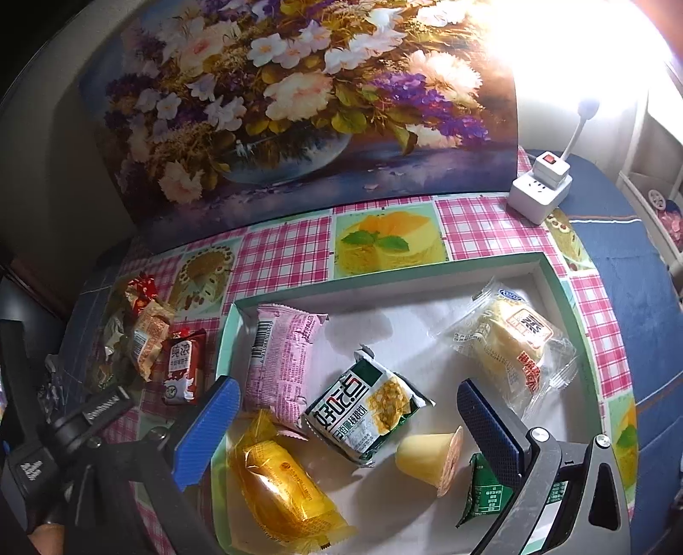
Question: Checking: how far is the orange-wrapped cake @ (x=278, y=482) from my camera right now?
(a) 13.2 cm (b) 20.8 cm
Answer: (a)

Question: Between the yellow jelly cup @ (x=431, y=459) and the box @ (x=386, y=277), how far is it?
(a) 5.8 cm (b) 9.0 cm (c) 14.0 cm
Answer: (c)

Question: Farther one, the box @ (x=386, y=277) or the green-and-white packet @ (x=366, y=410)?
(a) the box (b) the green-and-white packet
Answer: (a)

Question: Depth to the white socket cube @ (x=540, y=188), please.
(a) 11.9 cm (b) 21.4 cm (c) 38.6 cm (d) 6.6 cm
Answer: (b)

Question: Depth check: which is nearer the camera, the pink packet @ (x=281, y=358) or pixel (x=144, y=170)?
(a) pixel (x=144, y=170) (b) the pink packet @ (x=281, y=358)
Answer: (b)

Question: What's the camera's distance to the small green sachet @ (x=482, y=490)?
(a) 34.4 cm (b) 11.3 cm (c) 16.4 cm (d) 23.7 cm
Answer: (b)

Question: Report the depth value at the flower painting @ (x=298, y=106).
(a) 9.3 cm (b) 34.4 cm (c) 22.2 cm (d) 14.4 cm
Answer: (c)

Question: What's the depth of the yellow jelly cup @ (x=431, y=459) in this frame?
(a) 12.4 cm (b) 7.5 cm
Answer: (a)

